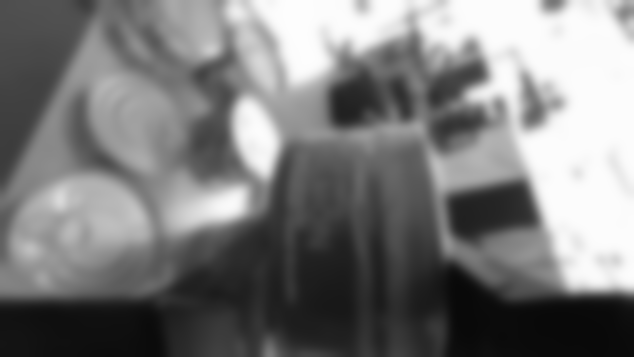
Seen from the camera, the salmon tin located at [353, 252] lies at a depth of 0.077m.
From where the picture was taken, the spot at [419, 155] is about 0.085m away.
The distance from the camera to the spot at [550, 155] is 3.746m.
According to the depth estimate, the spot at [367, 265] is 0.076m from the camera.
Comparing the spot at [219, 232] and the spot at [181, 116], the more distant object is the spot at [181, 116].
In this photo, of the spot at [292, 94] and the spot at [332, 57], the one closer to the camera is the spot at [292, 94].
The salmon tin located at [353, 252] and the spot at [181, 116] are 0.242m apart.
